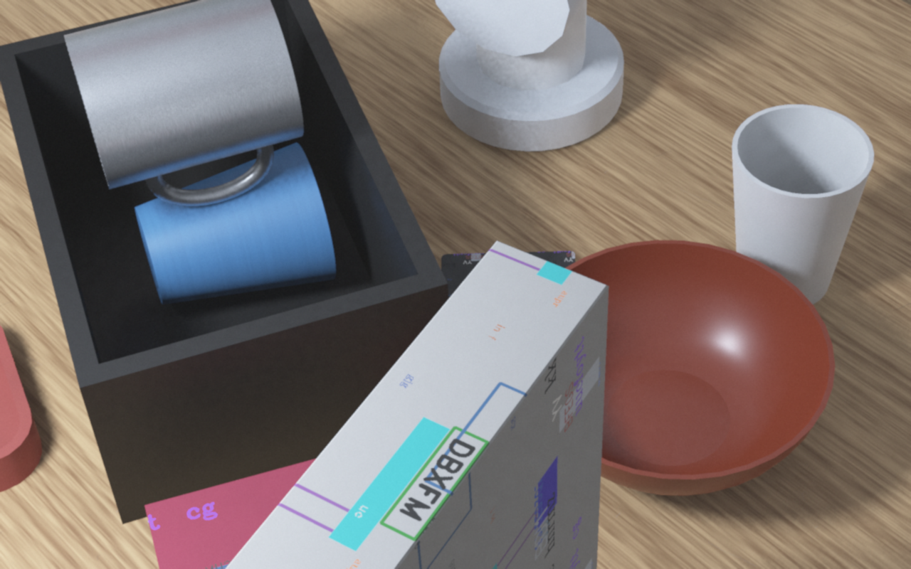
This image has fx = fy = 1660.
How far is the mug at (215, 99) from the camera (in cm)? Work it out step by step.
Real size ≈ 11.3 cm
Edges: (92, 131), (294, 79)
Apparent size = √((294 − 92)² + (131 − 79)²) = 209 px
Depth = focal length × real size ÷ apparent size = 1660 × 11.3 ÷ 209 = 89.8 cm
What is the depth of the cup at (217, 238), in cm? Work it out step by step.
Real size ≈ 10.8 cm
Edges: (148, 258), (323, 208)
Apparent size = √((323 − 148)² + (258 − 208)²) = 182 px
Depth = focal length × real size ÷ apparent size = 1660 × 10.8 ÷ 182 = 98.5 cm
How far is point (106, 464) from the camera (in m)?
0.895
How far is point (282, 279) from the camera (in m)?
1.013
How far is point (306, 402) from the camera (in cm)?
91.6
